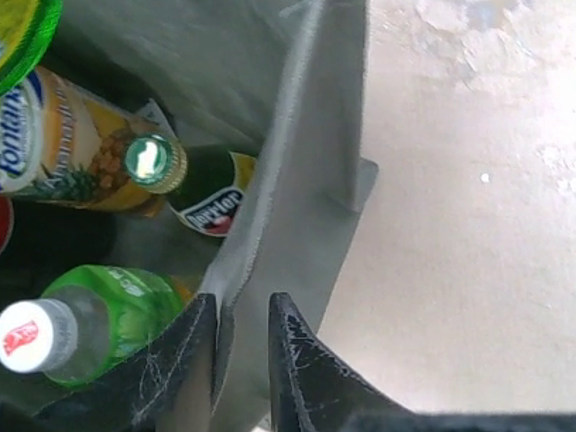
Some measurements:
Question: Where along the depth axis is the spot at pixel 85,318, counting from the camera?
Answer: 24 centimeters

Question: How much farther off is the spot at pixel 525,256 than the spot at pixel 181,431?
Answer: 30 centimeters

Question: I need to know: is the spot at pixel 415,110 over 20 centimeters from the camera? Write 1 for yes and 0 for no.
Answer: 1

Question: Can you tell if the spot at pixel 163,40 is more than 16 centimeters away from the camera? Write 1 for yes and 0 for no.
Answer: 1

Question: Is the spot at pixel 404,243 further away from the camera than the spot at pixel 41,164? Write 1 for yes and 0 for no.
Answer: 1

